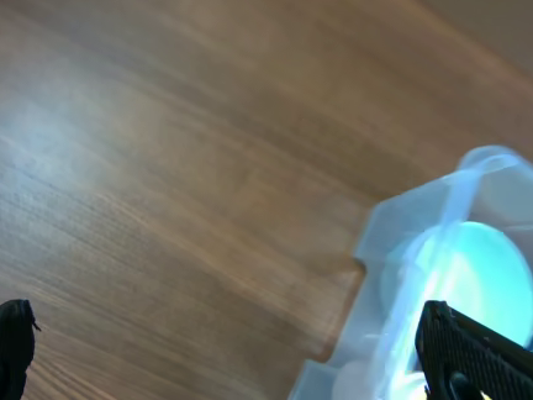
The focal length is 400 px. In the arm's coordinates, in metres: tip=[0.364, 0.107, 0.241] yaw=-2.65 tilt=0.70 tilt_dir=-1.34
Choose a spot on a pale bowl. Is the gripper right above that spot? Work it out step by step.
Pale bowl: at (480, 269)
Spot straight below the gripper: (161, 280)
Gap right in the image: about 0.285 m
Gap up in the image: about 0.012 m
Image right, in the arm's axes = (cos(yaw), sin(yaw)) = (cos(-2.65), sin(-2.65)) = (-0.882, -0.472)
Image up, in the arm's axes = (-sin(yaw), cos(yaw)) = (0.472, -0.882)
Move = gap right * image right + gap up * image up = 0.285 * (-0.882, -0.472) + 0.012 * (0.472, -0.882) = (-0.246, -0.145) m
Goal = tip + move = (0.364, 0.107) + (-0.246, -0.145) = (0.118, -0.038) m
Distance to move = sqrt((-0.246)^2 + (-0.145)^2) = 0.286 m
Lined up (within 0.02 m)? 0.286 >= 0.02, so no
